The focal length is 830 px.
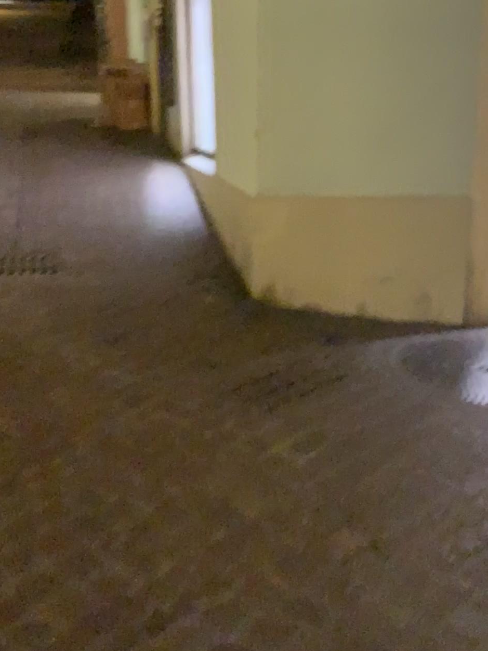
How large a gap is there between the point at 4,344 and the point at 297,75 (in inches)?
70.0

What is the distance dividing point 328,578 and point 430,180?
7.79ft

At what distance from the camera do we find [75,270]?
4.48 meters

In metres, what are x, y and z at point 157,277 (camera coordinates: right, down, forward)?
(-0.45, -0.25, 4.39)

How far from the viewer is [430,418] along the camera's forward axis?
9.71 feet

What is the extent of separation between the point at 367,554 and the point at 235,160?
9.11 feet

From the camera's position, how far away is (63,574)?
6.78 feet

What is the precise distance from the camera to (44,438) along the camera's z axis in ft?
8.91

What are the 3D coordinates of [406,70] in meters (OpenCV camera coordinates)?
(0.75, -1.17, 3.81)

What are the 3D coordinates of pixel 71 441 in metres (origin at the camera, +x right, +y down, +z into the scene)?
(-0.55, 0.37, 2.70)

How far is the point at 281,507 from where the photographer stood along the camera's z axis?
7.78 ft

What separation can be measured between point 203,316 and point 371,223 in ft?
3.02

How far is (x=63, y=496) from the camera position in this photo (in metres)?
2.40

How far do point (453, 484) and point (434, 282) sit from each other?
168 centimetres

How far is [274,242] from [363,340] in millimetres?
666

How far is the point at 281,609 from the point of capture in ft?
6.42

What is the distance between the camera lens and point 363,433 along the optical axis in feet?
9.26

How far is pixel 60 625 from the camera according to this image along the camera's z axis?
1.90 metres
